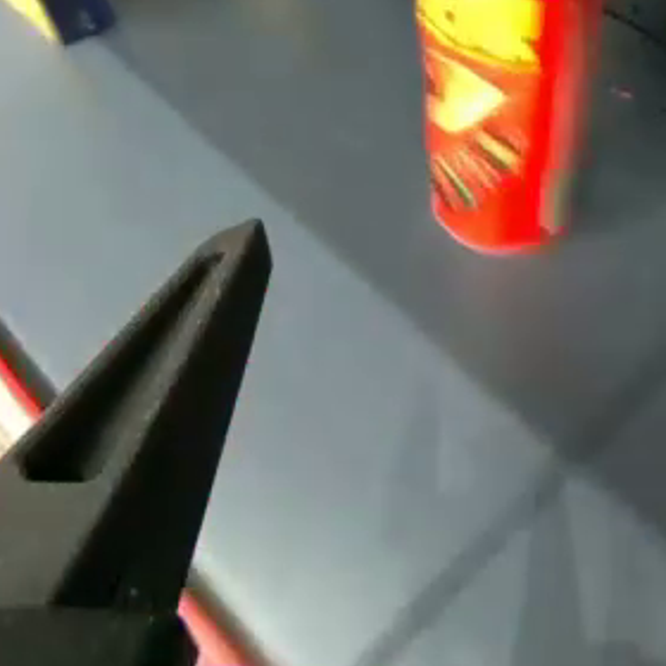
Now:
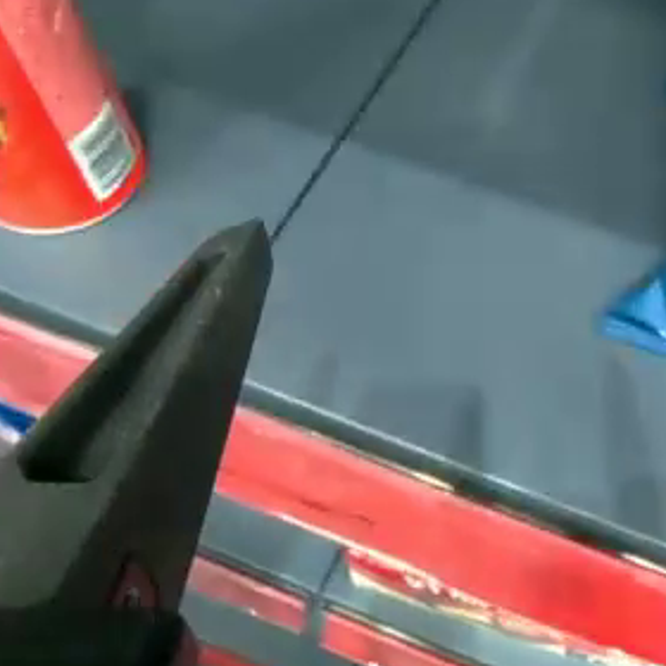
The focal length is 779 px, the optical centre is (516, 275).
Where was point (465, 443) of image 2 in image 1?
out of view
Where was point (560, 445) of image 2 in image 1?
out of view
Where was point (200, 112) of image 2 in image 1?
[441, 376]
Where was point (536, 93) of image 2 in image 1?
out of view
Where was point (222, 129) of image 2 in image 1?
[455, 405]
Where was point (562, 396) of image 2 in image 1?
out of view
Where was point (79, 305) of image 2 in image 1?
[255, 588]
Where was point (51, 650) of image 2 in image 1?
on the gripper
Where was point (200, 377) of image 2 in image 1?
on the gripper
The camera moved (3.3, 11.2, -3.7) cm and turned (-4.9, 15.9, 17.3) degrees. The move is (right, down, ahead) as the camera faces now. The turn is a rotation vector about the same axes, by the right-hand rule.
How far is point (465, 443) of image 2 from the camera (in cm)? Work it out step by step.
Same point in image 1: out of view, so can't triangulate
Estimated depth ≈ 27.4 cm
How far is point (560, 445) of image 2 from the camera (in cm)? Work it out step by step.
Same point in image 1: out of view, so can't triangulate
Estimated depth ≈ 27.6 cm
